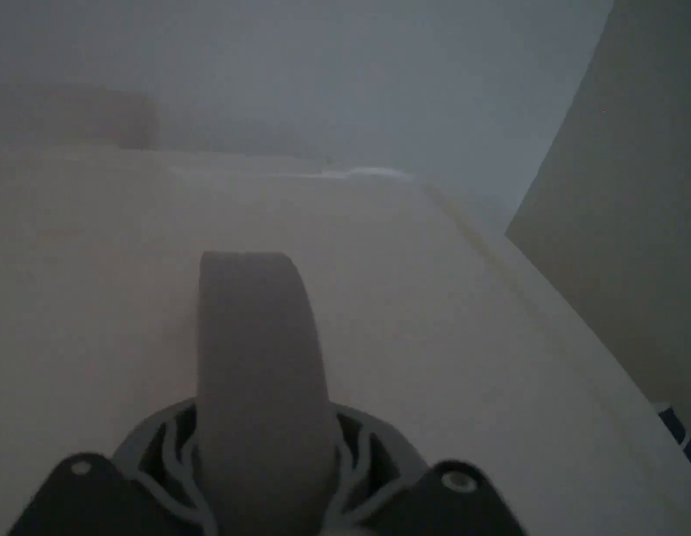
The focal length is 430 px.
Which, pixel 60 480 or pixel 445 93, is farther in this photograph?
pixel 445 93

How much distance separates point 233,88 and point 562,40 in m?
0.36

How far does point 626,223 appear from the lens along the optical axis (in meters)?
0.47

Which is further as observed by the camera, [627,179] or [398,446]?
[627,179]

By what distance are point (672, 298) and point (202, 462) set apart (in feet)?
1.61

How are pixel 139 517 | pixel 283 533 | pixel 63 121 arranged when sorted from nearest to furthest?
pixel 139 517
pixel 283 533
pixel 63 121

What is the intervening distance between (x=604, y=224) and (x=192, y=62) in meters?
0.47

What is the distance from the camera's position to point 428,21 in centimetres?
40.2

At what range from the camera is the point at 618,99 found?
461 millimetres

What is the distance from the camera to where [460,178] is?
539 millimetres

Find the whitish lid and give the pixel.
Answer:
(19, 320)

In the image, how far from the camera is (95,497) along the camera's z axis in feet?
0.21

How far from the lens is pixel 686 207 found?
15.87 inches

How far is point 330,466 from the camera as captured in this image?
0.09 meters

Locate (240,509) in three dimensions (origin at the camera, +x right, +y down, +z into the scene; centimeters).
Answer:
(-2.0, 5.0, 8.2)

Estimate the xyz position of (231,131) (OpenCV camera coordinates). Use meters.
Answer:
(-0.109, -0.137, 0.405)

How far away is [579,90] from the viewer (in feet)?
1.65
